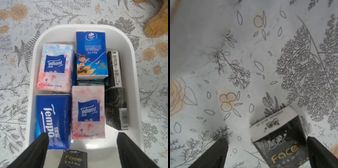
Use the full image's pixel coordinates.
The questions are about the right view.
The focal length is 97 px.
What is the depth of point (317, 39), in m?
0.096
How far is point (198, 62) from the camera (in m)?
0.073
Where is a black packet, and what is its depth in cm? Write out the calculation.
Position in the image: (280, 141)
Opposite edges: (260, 154), (303, 131)
Size in pixels = √((303 − 260)² + (154 − 131)²) = 49 px
Real size ≈ 4.4 cm
Depth = focal length × real size ÷ size in pixels = 97 × 4.4 ÷ 49 = 8.7 cm
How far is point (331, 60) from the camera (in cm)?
10.7
